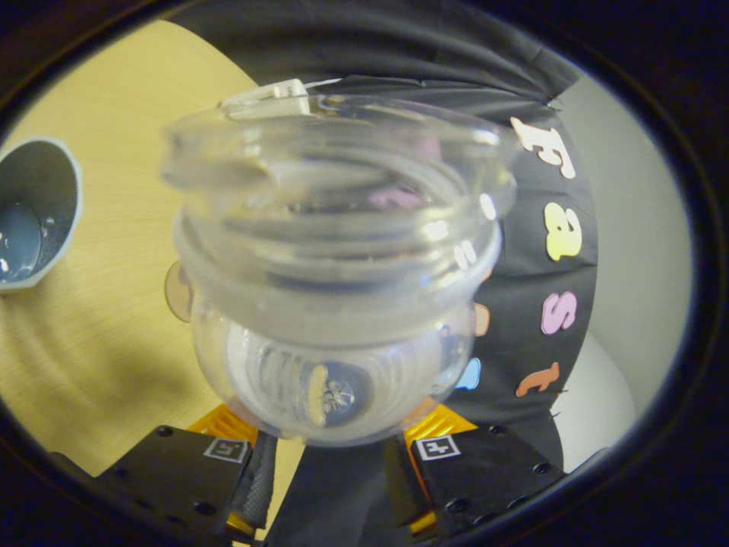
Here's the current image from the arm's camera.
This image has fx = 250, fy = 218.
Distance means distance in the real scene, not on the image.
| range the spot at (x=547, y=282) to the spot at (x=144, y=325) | 111.9 cm |
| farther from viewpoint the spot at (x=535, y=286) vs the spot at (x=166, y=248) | The spot at (x=535, y=286) |
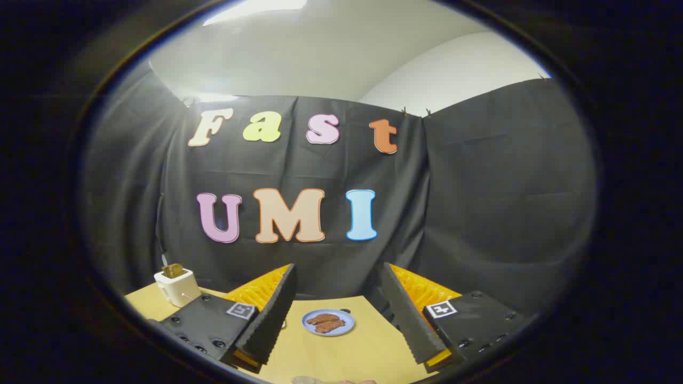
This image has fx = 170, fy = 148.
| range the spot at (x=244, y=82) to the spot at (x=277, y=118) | 159.4 cm |
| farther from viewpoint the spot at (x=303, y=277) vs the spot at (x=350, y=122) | The spot at (x=350, y=122) |
